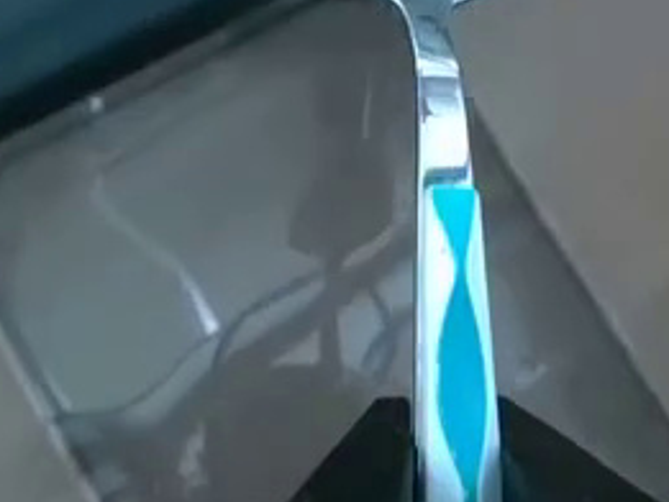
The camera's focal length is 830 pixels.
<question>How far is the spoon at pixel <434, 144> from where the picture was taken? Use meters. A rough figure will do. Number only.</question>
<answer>0.10</answer>
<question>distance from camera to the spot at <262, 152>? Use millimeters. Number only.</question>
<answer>195</answer>
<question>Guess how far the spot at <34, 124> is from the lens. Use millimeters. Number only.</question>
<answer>191</answer>
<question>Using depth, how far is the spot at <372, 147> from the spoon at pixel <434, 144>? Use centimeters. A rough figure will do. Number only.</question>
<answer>10</answer>
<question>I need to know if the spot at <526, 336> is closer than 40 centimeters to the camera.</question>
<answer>Yep</answer>
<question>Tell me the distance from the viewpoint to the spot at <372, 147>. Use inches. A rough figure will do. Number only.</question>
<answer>8</answer>
